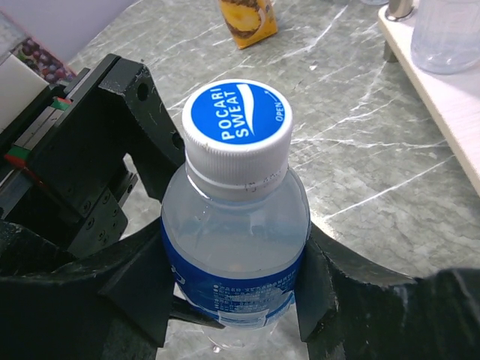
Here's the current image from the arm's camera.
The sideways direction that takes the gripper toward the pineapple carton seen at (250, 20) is right.
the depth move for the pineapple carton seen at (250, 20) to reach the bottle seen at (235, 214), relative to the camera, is closer
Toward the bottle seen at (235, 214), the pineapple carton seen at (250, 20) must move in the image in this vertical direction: down.
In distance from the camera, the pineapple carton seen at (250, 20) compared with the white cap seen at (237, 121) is farther.
